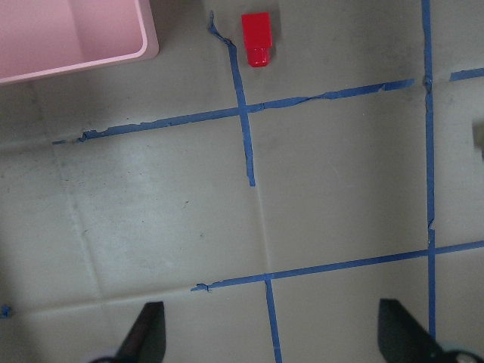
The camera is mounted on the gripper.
**Estimate depth: the red block.**
402 mm.

**Which way, up or down in the wrist camera picture, should the jaws move so they point straight at the red block?**
Up.

